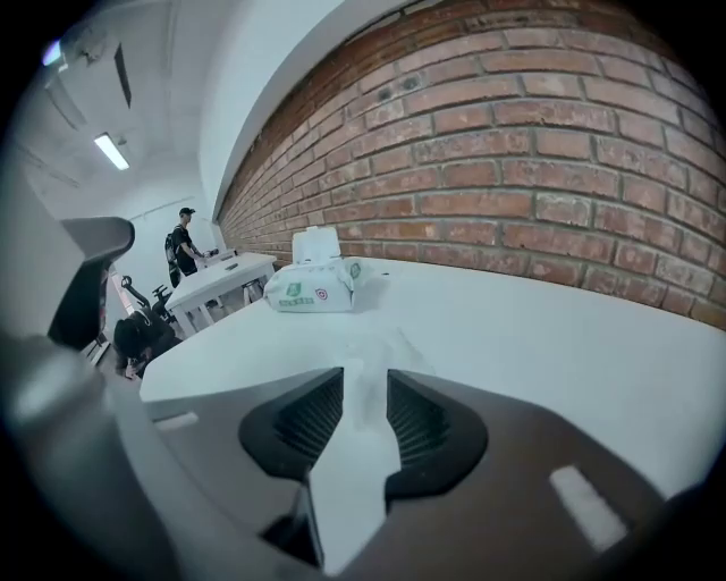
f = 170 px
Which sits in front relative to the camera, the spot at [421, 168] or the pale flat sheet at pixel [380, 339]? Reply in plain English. The spot at [421, 168] and the pale flat sheet at pixel [380, 339] differ in depth, and the closer of them is the pale flat sheet at pixel [380, 339].
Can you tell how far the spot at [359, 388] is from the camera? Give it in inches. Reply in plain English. The camera is separated from the spot at [359, 388] by 5.8 in.
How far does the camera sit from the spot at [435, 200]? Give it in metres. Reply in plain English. Along the camera's viewing axis, the spot at [435, 200] is 0.331 m out.
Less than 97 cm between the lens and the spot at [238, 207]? no
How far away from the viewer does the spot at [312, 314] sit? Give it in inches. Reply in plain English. The spot at [312, 314] sits 10.5 in from the camera.
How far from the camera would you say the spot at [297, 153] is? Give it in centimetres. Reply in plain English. In this image, the depth of the spot at [297, 153] is roughly 53.5 cm.
